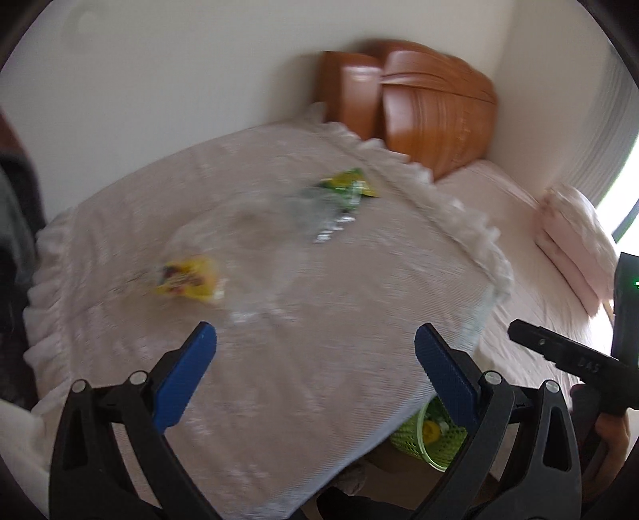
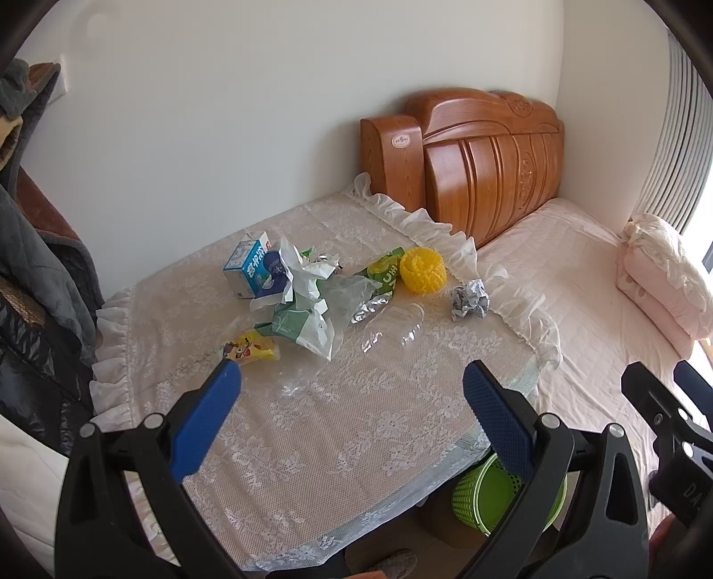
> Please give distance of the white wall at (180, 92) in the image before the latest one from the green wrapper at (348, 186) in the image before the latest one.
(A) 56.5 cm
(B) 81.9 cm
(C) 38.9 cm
C
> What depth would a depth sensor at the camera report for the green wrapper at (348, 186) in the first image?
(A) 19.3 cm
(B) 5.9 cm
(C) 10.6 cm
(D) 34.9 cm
D
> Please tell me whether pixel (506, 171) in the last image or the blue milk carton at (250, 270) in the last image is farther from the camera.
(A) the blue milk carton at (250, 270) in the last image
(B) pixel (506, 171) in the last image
B
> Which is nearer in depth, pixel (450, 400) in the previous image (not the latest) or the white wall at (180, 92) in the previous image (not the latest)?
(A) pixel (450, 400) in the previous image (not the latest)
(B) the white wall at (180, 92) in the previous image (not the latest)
A
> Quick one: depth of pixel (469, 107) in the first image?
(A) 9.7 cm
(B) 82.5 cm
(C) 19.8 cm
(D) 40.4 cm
B
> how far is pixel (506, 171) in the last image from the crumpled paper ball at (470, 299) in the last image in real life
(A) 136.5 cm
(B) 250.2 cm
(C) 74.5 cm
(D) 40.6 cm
C
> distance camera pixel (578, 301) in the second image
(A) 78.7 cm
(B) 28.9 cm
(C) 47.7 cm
A
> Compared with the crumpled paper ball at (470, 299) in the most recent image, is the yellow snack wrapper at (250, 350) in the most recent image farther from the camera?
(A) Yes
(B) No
B
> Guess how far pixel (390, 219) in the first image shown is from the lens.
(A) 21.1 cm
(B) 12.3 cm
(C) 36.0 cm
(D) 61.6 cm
C
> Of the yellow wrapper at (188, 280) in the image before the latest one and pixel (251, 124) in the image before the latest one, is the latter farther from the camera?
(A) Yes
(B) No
A
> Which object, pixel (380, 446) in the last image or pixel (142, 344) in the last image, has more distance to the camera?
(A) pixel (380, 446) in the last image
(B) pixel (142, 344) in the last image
B
